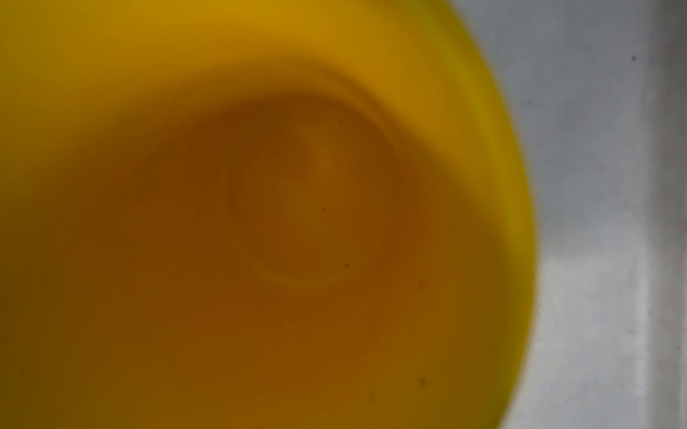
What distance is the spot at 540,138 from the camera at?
119 millimeters
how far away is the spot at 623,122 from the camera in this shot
117 millimeters
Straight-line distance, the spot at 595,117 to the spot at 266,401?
146 millimeters
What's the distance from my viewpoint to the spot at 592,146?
119 millimeters
